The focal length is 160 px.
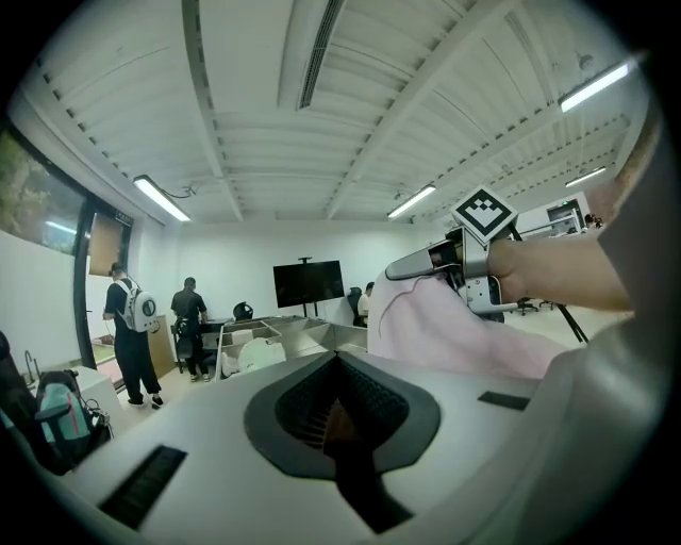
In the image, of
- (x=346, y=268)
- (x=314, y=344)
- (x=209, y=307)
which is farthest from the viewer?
(x=346, y=268)

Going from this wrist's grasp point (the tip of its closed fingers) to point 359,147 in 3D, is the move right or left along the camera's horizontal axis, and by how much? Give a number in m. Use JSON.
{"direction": "right", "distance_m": 0.278}

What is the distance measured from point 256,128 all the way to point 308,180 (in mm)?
1153

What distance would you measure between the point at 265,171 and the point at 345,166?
3.795 feet

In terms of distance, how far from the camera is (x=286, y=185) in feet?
7.845

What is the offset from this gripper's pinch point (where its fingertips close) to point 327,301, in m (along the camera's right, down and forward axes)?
(-0.211, 0.629, 3.169)

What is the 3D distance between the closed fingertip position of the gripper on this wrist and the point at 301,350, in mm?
564

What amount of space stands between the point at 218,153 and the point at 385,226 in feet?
12.396

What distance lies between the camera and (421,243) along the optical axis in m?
4.376

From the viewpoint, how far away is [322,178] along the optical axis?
2.288 metres

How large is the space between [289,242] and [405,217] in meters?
3.354

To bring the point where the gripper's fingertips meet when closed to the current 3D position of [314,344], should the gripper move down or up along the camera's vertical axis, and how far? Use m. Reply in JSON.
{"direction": "down", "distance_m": 0.260}

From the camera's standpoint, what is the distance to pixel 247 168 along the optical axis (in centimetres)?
181.6

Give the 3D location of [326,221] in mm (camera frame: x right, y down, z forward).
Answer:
(-242, -1055, 3509)

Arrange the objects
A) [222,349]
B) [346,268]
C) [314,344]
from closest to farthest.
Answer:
1. [222,349]
2. [314,344]
3. [346,268]

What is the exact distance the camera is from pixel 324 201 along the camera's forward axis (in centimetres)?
308.2

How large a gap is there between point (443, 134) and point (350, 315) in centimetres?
354.5

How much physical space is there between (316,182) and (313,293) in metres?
1.886

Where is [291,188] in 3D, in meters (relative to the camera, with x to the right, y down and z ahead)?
(-0.774, -1.353, 2.495)

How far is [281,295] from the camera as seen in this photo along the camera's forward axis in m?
2.573

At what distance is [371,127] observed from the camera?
1457 mm

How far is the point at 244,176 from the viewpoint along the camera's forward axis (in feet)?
6.158

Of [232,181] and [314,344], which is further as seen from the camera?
[232,181]

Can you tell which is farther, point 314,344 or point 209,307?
point 209,307

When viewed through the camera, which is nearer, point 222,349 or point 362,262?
point 222,349

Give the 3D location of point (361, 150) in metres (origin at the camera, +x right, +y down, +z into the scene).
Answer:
(0.321, -1.563, 1.826)

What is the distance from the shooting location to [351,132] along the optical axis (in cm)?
152.8
